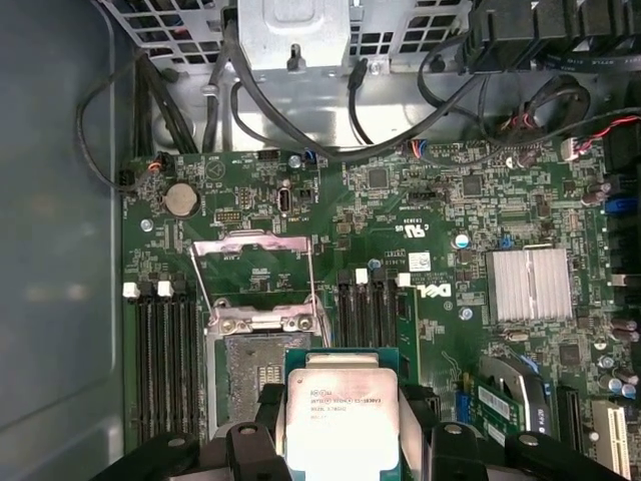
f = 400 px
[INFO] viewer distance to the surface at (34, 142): 17.7cm
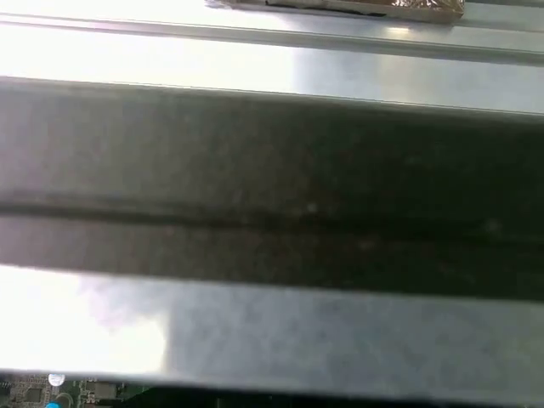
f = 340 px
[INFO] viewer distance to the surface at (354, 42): 20.7cm
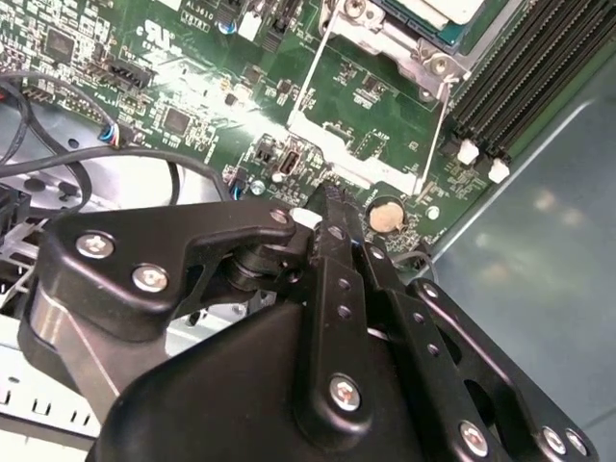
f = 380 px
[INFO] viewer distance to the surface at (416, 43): 16.6cm
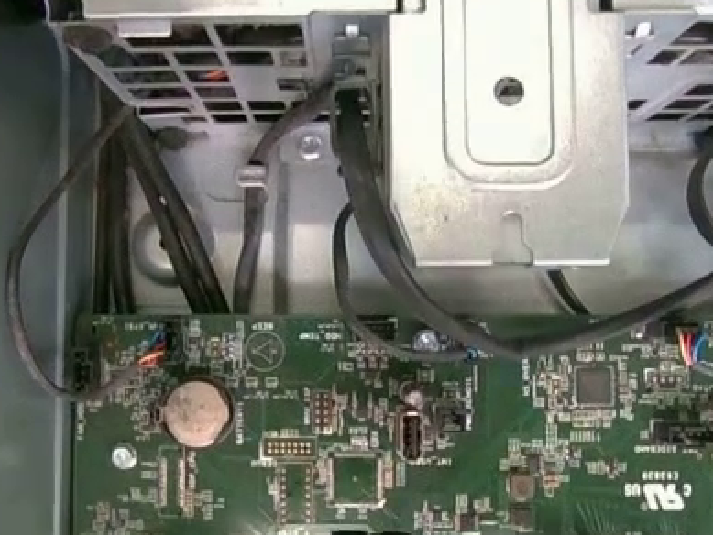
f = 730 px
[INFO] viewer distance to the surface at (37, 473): 20.2cm
